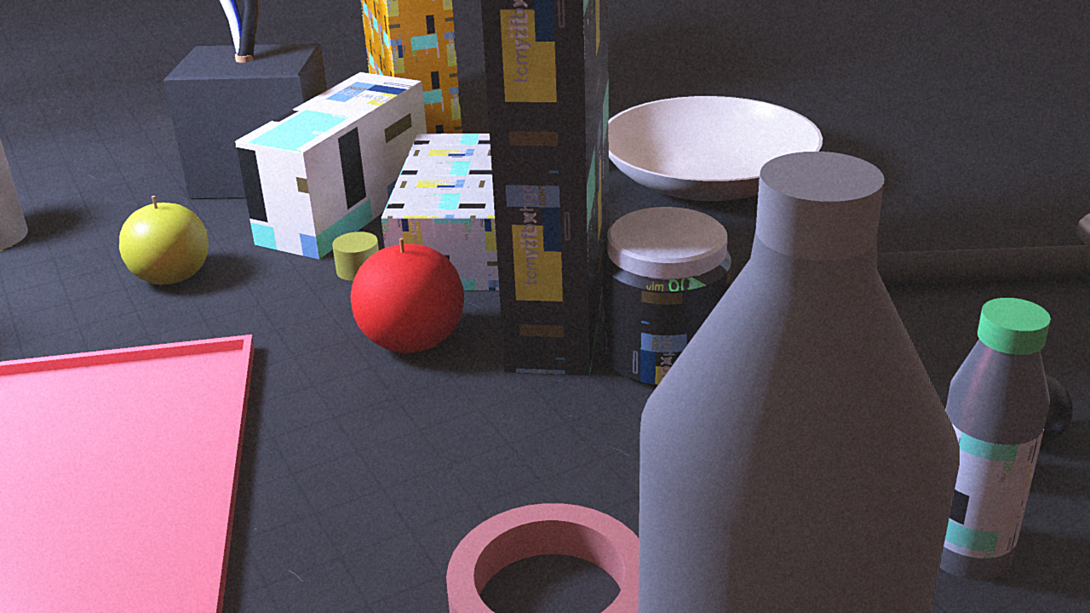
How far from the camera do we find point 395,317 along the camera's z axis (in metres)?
0.75

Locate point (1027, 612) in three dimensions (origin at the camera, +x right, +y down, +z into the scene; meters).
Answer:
(0.241, 0.153, 0.566)

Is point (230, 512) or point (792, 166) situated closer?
point (792, 166)

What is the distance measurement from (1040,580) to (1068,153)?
0.58 m

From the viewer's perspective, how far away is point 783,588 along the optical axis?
293 mm

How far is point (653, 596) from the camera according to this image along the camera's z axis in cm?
33.2

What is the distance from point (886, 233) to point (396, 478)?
46.8 centimetres

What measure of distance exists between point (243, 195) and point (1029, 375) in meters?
0.71

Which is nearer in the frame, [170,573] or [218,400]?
[170,573]

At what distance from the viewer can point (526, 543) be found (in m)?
0.61

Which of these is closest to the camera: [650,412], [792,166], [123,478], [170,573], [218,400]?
[792,166]

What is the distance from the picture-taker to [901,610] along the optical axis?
306 mm

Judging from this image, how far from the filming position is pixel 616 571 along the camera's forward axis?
590mm

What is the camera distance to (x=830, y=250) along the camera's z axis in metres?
0.27

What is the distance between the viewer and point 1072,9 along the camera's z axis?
1.42 m

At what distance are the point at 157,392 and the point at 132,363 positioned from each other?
46 millimetres

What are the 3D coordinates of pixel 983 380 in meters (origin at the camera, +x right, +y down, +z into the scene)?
(0.208, 0.035, 0.537)
